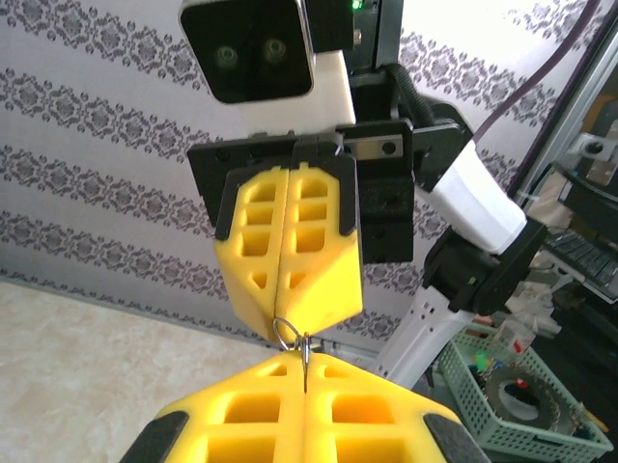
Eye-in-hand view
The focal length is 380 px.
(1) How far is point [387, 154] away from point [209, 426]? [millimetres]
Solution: ~143 mm
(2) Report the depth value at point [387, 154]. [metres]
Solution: ~0.174 m
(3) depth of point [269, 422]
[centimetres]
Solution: ~7.4 cm
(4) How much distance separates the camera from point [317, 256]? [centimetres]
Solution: ~12.3 cm
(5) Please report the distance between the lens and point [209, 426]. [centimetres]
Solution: ~6.1 cm
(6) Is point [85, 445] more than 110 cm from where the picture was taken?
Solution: no
